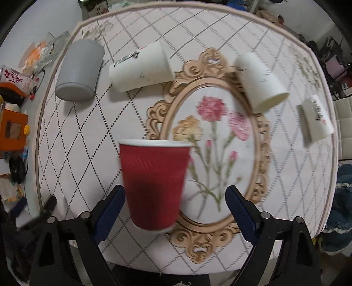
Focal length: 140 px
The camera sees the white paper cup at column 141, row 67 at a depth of 15.1 cm.
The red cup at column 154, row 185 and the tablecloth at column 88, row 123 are 18.1 cm apart.
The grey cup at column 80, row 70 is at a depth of 14.8 cm.
